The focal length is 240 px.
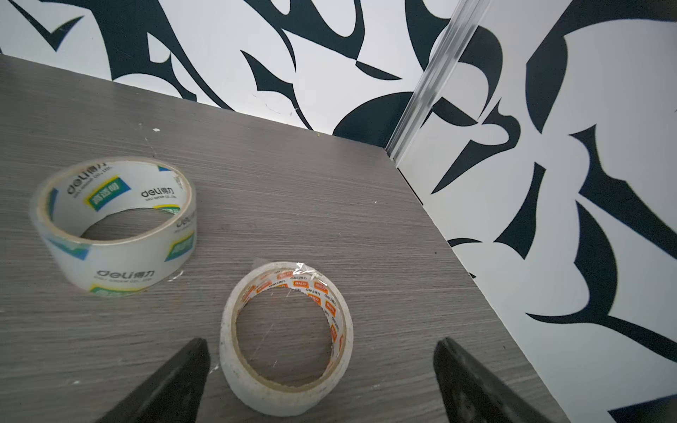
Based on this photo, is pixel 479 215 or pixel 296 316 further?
pixel 479 215

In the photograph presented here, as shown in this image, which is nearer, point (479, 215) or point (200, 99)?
point (479, 215)

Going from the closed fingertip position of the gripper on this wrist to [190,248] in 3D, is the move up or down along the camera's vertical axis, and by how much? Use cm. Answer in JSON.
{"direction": "up", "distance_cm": 2.5}

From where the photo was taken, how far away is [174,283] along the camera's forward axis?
178mm

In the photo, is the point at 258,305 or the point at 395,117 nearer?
the point at 258,305

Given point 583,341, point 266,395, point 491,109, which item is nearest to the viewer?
point 266,395

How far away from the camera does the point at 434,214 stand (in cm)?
45.0

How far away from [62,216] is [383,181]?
1.245 feet

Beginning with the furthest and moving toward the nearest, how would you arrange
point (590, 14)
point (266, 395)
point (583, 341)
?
point (590, 14) → point (583, 341) → point (266, 395)

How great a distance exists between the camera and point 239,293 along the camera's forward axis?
0.164m

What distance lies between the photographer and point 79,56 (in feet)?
1.147

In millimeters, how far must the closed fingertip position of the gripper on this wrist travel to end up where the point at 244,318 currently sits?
102

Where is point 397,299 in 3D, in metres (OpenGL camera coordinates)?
(0.076, -0.081, -0.239)

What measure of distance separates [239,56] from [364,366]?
448mm

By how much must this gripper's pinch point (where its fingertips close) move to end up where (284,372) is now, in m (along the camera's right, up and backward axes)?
(-0.025, -0.050, -0.067)

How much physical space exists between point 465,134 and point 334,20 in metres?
0.284

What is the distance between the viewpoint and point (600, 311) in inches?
9.51

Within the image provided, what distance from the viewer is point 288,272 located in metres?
0.190

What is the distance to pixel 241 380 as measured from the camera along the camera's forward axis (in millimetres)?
134

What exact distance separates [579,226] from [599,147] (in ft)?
0.265

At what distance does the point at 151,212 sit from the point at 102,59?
0.319 m

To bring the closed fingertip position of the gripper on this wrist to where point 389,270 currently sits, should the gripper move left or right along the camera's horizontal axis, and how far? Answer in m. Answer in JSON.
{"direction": "right", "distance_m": 0.076}

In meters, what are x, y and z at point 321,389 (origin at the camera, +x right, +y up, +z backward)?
(-0.001, -0.098, -0.141)

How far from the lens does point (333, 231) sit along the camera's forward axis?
0.279 metres

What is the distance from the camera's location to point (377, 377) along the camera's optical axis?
0.178 m

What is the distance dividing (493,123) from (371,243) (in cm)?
27.2

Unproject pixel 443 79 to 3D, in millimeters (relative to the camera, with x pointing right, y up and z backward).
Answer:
(233, 242, -453)
